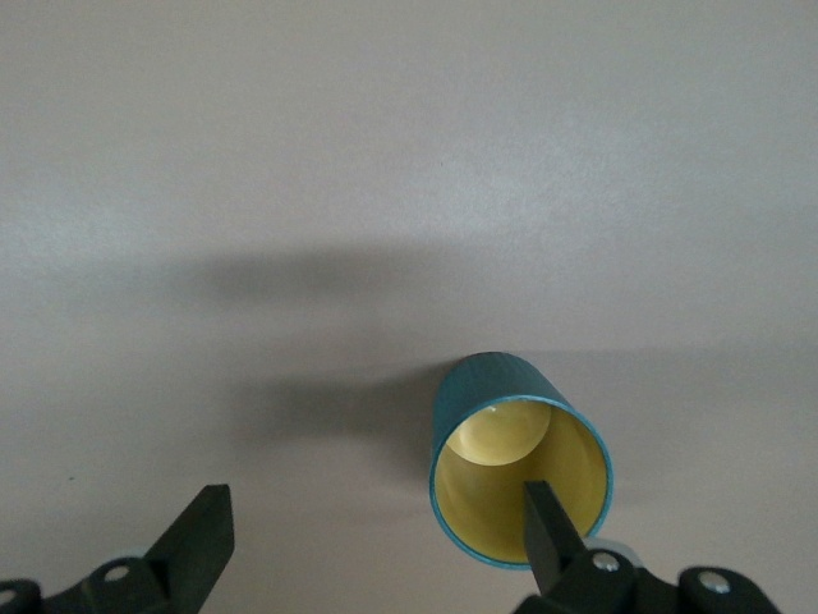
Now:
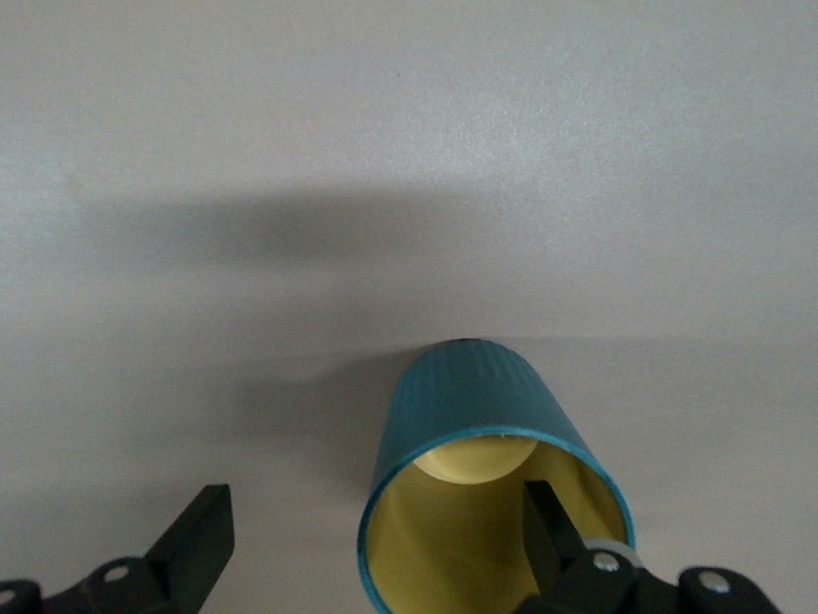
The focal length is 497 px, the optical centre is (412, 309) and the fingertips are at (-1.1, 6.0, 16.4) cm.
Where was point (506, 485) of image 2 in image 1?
[528, 464]
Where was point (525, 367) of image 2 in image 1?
[534, 371]
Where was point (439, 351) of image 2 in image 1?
[463, 362]
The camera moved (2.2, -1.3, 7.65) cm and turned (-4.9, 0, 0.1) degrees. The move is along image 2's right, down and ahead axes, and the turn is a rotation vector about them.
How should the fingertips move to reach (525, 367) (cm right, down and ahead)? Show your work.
Match in image 1: (534, 371)
Lens distortion: small
Without the rotation = (534, 371) rotated by (4.9, 0, -0.1) degrees = (533, 328)
Parallax in y = 328 − 367 = -39 px
Pixels from centre = 328 − 309 = 19 px
Depth = (focal length × move down − pixels from centre × move ahead) ÷ parallax = (497 × (-1.3) − 19 × 7.65) ÷ (-39) = (-646.1 − 145.35) ÷ (-39) = -791.45 ÷ (-39) = 20.3 cm
Right of the camera = (x − centre x) × depth ÷ focal length = (525 − 412) × 20.3 ÷ 497 = 4.6 cm
Down from the camera = (y − centre y) × depth ÷ focal length = (367 − 309) × 20.3 ÷ 497 = 2.4 cm
From the fingertips = (right, down, depth) − fingertips = (4.6, 2.4, 20.3) − (-1.1, 6.0, 16.4) = (5.7, -3.6, 3.9) cm
If I closed now, would that point be between the fingertips? no
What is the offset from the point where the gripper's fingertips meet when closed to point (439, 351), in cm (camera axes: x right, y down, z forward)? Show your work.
Match in image 1: (463, 362)
Lens distortion: small
Without the rotation = (463, 362) rotated by (4.9, 0, -0.1) degrees = (463, 319)
Parallax in y = 319 − 351 = -32 px
Pixels from centre = 319 − 309 = 10 px
Depth = (focal length × move down − pixels from centre × move ahead) ÷ parallax = (497 × (-1.3) − 10 × 7.65) ÷ (-32) = (-646.1 − 76.5) ÷ (-32) = -722.6 ÷ (-32) = 22.6 cm
Right of the camera = (x − centre x) × depth ÷ focal length = (439 − 412) × 22.6 ÷ 497 = 1.2 cm
Down from the camera = (y − centre y) × depth ÷ focal length = (351 − 309) × 22.6 ÷ 497 = 1.9 cm
From the fingertips = (right, down, depth) − fingertips = (1.2, 1.9, 22.6) − (-1.1, 6.0, 16.4) = (2.3, -4.1, 6.2) cm
If I closed now, would that point be between the fingertips? no
